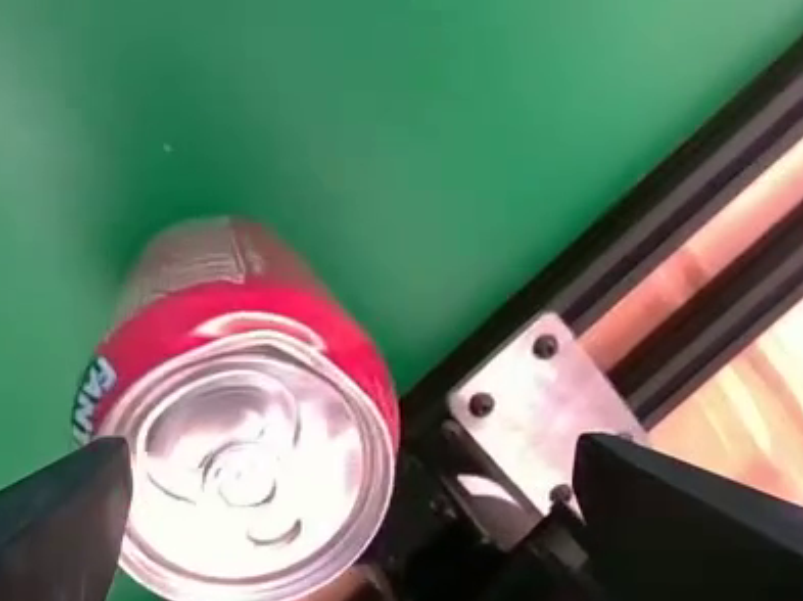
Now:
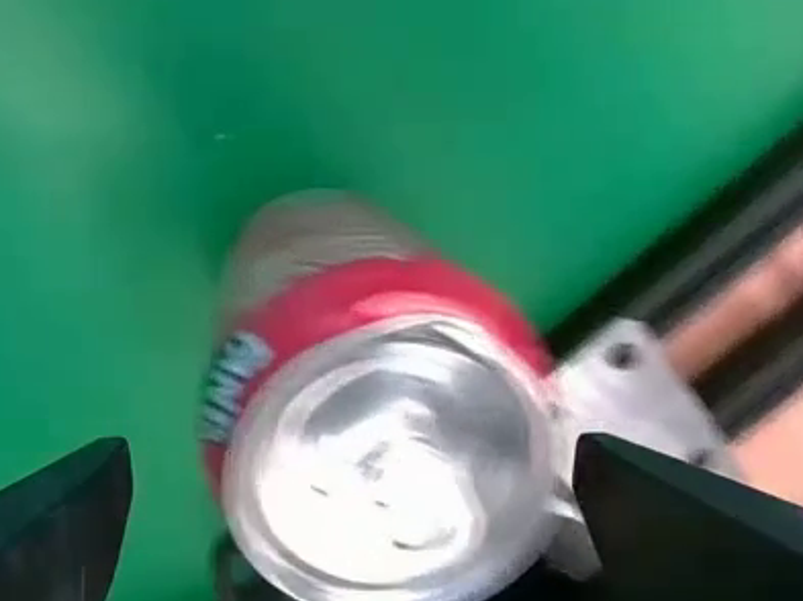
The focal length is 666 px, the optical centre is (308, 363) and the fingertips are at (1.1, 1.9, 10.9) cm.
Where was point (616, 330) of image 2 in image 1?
[539, 323]
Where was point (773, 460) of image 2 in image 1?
[685, 444]
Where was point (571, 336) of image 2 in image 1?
[500, 330]
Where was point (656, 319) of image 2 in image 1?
[575, 312]
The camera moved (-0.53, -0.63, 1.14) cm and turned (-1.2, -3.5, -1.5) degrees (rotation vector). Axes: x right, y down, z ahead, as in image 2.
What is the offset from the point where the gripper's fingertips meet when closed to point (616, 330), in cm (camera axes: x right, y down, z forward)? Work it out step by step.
Match in image 1: (539, 323)
Lens distortion: small
Corrected for the turn = (539, 323) rotated by (1.2, 3.5, 1.5) degrees = (587, 315)
Disparity in x = 587 - 616 = -29 px
Pixels from centre = 587 - 308 = 279 px
Depth = (focal length * move right - pixels from centre * move ahead) / disparity = (666 * (-0.53) - 279 * 1.14) / (-29) = (-352.98 - 318.06) / (-29) = -671.04 / (-29) = 23.1 cm
Right of the camera = (x - centre x) * depth / focal length = (616 - 308) * 23.1 / 666 = 10.7 cm
Down from the camera = (y - centre y) * depth / focal length = (330 - 363) * 23.1 / 666 = -1.1 cm
Offset = (right, down, depth) - fingertips = (10.7, -1.1, 23.1) - (1.1, 1.9, 10.9) = (9.6, -3.0, 12.2) cm
Is that point where the fingertips would close? no
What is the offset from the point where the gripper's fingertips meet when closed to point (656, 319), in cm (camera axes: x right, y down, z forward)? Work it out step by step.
Match in image 1: (575, 312)
Lens distortion: small
Corrected for the turn = (575, 312) rotated by (1.2, 3.5, 1.5) degrees = (625, 304)
Disparity in x = 625 - 656 = -31 px
Pixels from centre = 625 - 308 = 317 px
Depth = (focal length * move right - pixels from centre * move ahead) / disparity = (666 * (-0.53) - 317 * 1.14) / (-31) = (-352.98 - 361.38) / (-31) = -714.36 / (-31) = 23.0 cm
Right of the camera ≈ 12.2 cm
Down from the camera ≈ -1.5 cm
Offset = (right, down, depth) - fingertips = (12.2, -1.5, 23.0) - (1.1, 1.9, 10.9) = (11.1, -3.4, 12.1) cm
Is that point where the fingertips would close? no
